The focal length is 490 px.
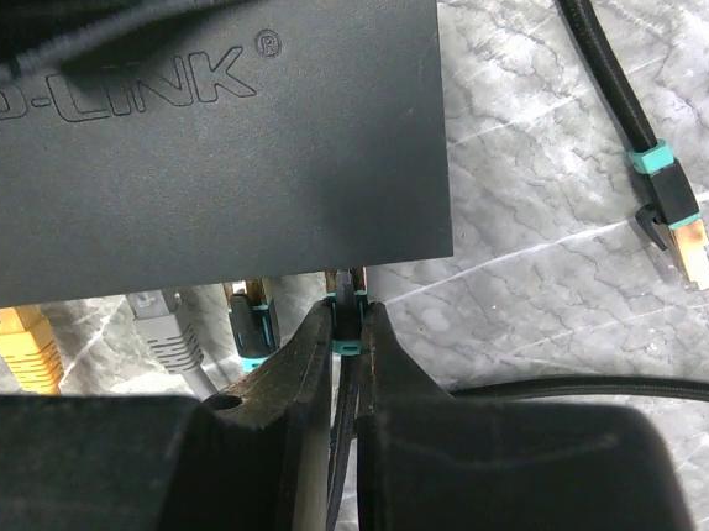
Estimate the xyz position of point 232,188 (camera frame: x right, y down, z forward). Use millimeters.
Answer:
(-29, -19, 117)

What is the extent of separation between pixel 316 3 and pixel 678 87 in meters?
0.096

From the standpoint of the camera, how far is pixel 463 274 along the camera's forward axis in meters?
0.150

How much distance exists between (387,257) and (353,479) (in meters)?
0.075

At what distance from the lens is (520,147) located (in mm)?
132

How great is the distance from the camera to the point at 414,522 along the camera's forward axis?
0.030 metres

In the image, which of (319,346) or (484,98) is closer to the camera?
(319,346)

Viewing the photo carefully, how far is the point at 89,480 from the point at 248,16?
10.0 cm

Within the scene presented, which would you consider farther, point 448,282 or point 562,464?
point 448,282

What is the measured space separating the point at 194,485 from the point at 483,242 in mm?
123

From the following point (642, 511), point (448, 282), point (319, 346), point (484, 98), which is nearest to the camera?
point (642, 511)

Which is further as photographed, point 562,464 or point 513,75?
point 513,75

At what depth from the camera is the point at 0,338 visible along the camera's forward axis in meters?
0.148

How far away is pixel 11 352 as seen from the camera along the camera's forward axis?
0.151 m

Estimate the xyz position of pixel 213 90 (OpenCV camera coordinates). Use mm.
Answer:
(-32, -39, 109)

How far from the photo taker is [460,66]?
12.4 centimetres

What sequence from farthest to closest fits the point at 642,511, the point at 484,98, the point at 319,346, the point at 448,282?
the point at 448,282 → the point at 484,98 → the point at 319,346 → the point at 642,511

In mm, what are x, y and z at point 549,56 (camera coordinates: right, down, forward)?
(50, -54, 122)

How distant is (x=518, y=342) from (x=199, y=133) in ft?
0.383

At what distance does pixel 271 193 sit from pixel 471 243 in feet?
0.206

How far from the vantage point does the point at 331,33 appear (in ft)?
0.349

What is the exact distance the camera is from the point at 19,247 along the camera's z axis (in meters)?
0.122

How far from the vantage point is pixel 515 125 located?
130 mm
